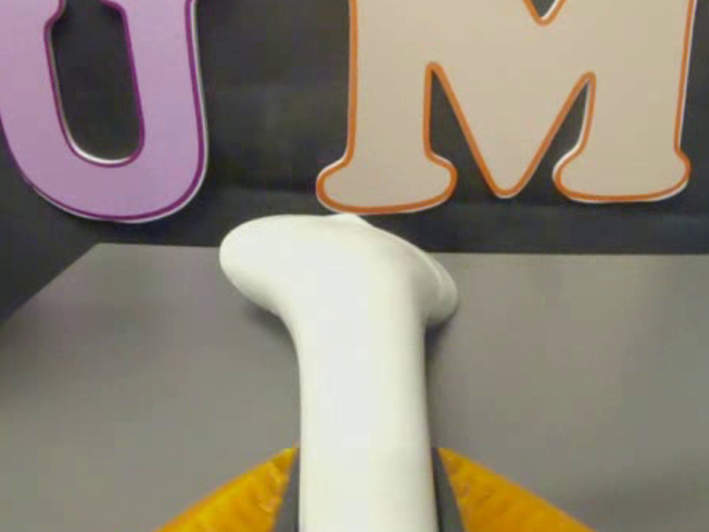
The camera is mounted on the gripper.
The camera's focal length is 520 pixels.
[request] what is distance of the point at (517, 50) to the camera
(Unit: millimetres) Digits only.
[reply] 379
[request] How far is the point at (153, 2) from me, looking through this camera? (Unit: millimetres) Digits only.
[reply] 372
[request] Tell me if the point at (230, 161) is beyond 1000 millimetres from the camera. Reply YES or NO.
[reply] NO.
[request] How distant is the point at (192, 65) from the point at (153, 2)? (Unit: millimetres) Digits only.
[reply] 79
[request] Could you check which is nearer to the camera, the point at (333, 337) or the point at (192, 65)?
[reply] point at (333, 337)
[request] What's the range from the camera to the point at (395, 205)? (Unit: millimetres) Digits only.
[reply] 465
